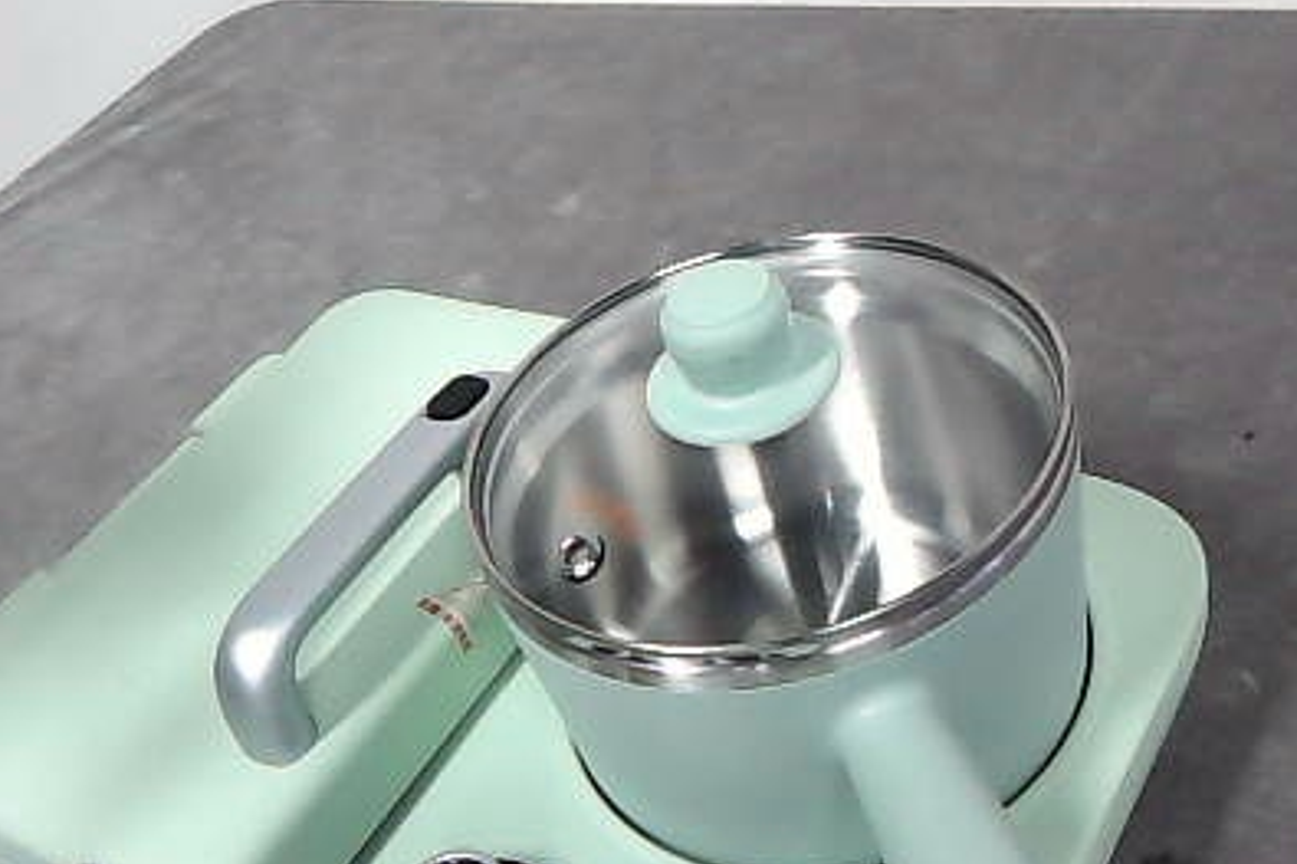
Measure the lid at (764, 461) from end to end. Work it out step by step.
Actual size ≈ 15.5 cm
Edges: (481, 541), (1066, 378)
Size in pixels = √((1066 - 481)² + (541 - 378)²) = 607 px
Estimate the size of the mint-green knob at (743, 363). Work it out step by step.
Actual size ≈ 4.3 cm
Edges: (743, 261), (743, 441)
Size in pixels = 441 - 261 = 180 px
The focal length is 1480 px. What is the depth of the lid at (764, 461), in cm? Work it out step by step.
Distance = focal length × actual size / size in pixels = 1480 × 15.5 / 607 = 37.8 cm
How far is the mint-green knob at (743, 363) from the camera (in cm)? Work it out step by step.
Distance = focal length × actual size / size in pixels = 1480 × 4.3 / 180 = 35.4 cm
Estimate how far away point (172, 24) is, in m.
1.142
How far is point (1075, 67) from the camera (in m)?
0.717
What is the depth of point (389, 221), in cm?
79.7
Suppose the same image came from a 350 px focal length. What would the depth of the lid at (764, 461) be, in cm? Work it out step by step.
Distance = focal length × actual size / size in pixels = 350 × 15.5 / 607 = 8.9 cm
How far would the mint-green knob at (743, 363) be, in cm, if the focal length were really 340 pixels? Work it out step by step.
Distance = focal length × actual size / size in pixels = 340 × 4.3 / 180 = 8.1 cm
